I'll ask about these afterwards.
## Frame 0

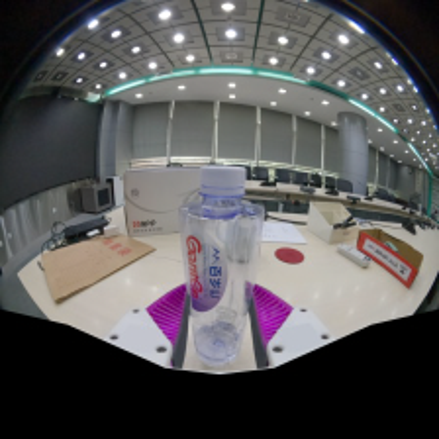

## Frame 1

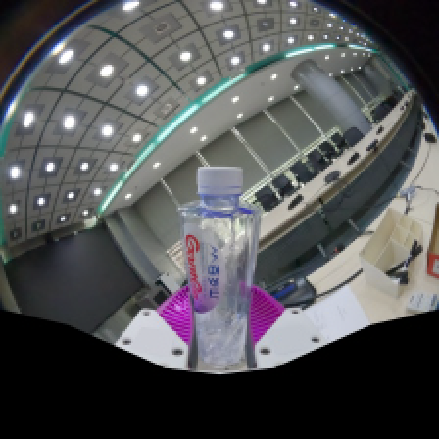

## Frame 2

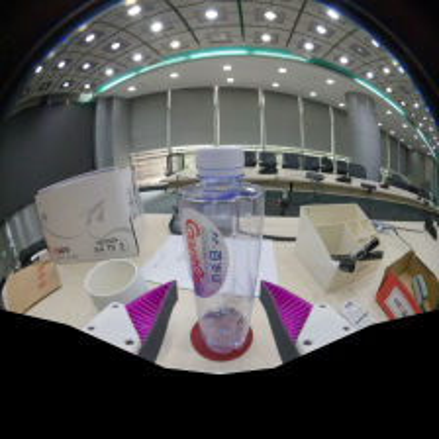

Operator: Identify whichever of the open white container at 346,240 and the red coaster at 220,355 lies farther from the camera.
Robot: open white container
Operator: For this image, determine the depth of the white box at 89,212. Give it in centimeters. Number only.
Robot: 31.0
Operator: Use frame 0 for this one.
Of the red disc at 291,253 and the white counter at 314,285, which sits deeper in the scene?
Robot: red disc
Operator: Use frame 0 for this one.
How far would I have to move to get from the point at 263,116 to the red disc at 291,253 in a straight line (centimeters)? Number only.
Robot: 568.0
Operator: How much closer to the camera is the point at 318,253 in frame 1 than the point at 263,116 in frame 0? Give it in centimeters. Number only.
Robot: 274.2
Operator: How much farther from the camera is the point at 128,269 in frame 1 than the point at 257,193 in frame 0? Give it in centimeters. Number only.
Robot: 215.0
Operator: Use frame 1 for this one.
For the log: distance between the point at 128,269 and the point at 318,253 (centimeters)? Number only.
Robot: 438.7
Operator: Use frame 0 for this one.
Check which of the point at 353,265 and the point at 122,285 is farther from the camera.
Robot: point at 353,265
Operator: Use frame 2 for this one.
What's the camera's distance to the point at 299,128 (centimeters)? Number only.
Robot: 452.6
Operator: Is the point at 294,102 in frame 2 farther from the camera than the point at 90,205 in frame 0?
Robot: Yep.
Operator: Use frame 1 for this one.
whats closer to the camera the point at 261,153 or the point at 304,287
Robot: point at 304,287
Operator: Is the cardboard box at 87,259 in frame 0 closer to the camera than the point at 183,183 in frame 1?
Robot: Yep.
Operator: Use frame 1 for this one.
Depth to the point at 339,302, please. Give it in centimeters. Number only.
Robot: 35.9
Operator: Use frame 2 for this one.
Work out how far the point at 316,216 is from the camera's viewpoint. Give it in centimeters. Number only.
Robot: 36.5
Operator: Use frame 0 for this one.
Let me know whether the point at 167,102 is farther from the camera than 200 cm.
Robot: Yep.
